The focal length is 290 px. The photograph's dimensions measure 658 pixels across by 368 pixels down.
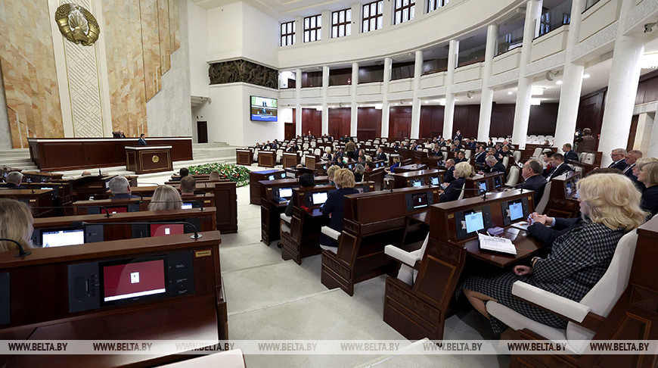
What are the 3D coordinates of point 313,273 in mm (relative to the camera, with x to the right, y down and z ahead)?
(-209, 1210, 3895)

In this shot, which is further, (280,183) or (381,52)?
(381,52)

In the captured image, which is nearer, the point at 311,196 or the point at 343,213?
the point at 343,213

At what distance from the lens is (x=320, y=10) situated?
19156mm

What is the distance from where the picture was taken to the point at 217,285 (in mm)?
1752

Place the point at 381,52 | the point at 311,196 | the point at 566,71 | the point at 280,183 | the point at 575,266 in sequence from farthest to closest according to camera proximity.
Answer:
the point at 381,52
the point at 566,71
the point at 280,183
the point at 311,196
the point at 575,266

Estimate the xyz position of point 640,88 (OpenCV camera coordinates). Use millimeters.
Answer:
(11256, -3460, 10430)

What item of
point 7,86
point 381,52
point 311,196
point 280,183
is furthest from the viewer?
point 381,52

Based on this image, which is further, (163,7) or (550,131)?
(550,131)

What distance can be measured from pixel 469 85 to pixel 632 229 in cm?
1368

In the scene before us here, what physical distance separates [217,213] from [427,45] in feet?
48.6

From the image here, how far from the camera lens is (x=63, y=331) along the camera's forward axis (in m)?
1.35

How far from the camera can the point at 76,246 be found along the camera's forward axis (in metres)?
1.59

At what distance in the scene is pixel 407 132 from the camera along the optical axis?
22328mm

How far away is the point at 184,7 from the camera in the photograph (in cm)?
1608

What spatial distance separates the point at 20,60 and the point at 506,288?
50.5 feet

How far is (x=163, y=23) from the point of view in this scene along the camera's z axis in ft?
47.9

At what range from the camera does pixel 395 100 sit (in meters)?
18.0

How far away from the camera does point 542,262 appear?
1.98m

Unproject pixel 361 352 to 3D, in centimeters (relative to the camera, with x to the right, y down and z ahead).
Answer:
(27, 140, 239)

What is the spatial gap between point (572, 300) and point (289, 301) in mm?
2320

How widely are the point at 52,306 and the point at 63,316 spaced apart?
7 centimetres

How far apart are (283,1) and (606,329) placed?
21171 millimetres
